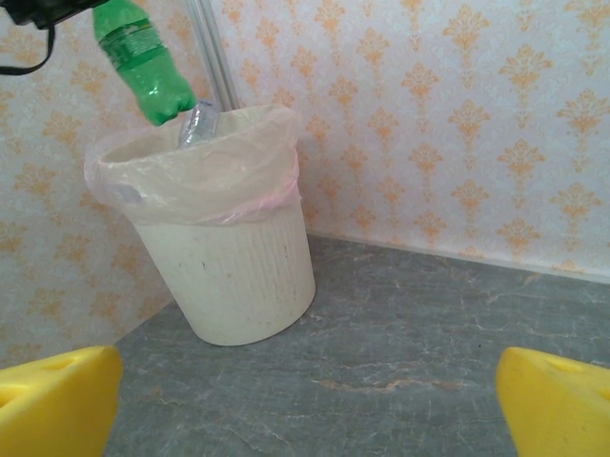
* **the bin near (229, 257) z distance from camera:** 47.4 cm
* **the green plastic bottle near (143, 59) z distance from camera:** 33.7 cm
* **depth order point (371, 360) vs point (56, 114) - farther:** Point (56, 114)
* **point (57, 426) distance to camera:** 7.1 cm
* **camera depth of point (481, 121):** 54.5 cm
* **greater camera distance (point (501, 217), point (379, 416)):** Point (501, 217)
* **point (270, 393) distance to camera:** 45.9 cm
